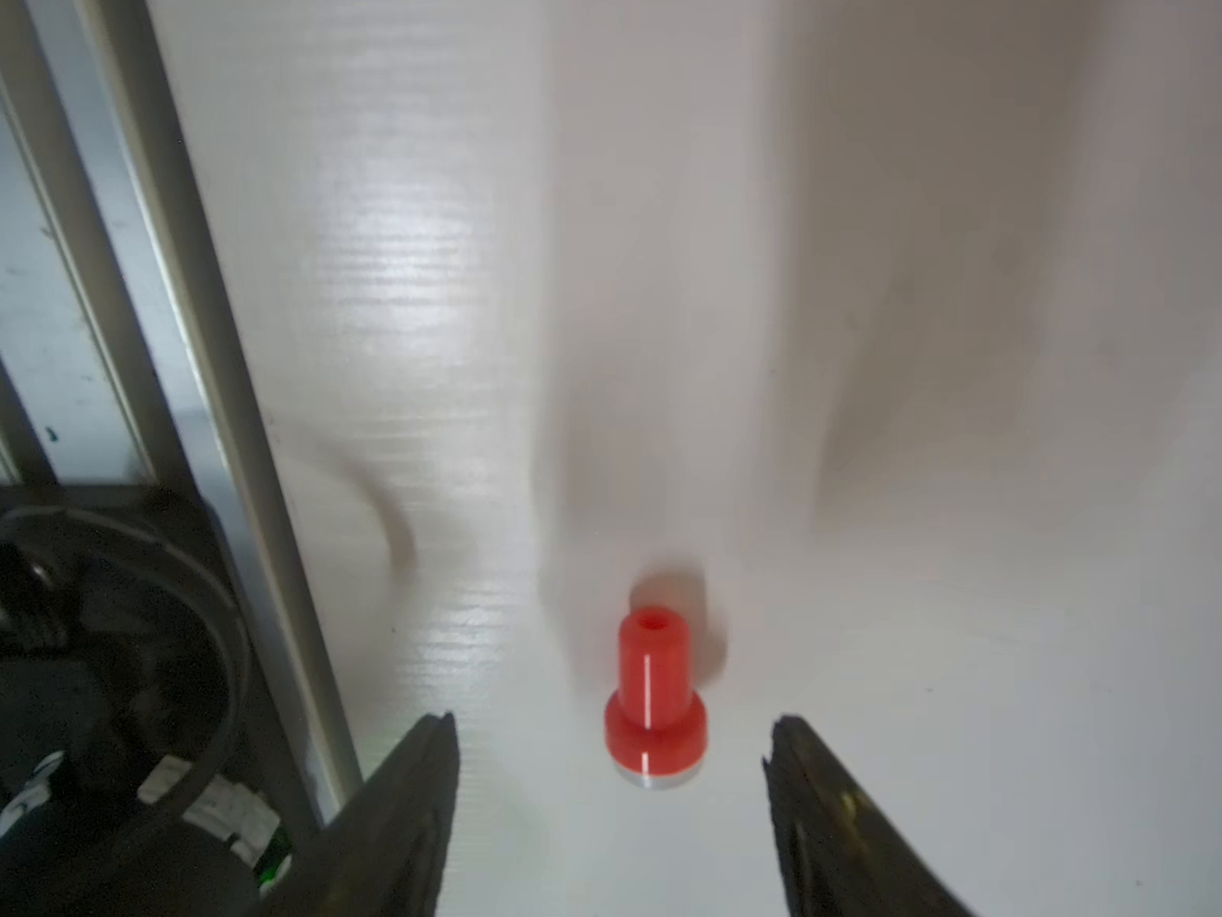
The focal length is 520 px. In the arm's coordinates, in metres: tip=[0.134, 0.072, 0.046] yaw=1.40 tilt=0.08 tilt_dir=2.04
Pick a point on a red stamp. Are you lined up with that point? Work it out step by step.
Red stamp: at (651, 679)
Where the gripper would land: (603, 592)
Error right in the image ≈ 0.010 m
Error up in the image ≈ -0.011 m
Image right, in the arm's axes = (cos(yaw), sin(yaw)) = (cos(1.40), sin(1.40)) = (0.170, 0.985)
Image up, in the arm's axes = (-sin(yaw), cos(yaw)) = (-0.985, 0.170)
Move = error right × image right + error up × image up = 0.010 × (0.170, 0.985) + (-0.011) × (-0.985, 0.170) = (0.013, 0.008) m
Target = tip + move = (0.134, 0.072) + (0.013, 0.008) = (0.147, 0.080) m
Distance to move = √(0.013² + 0.008²) = 0.015 m
Lined up (within 0.02 m)? 0.015 < 0.02, so yes
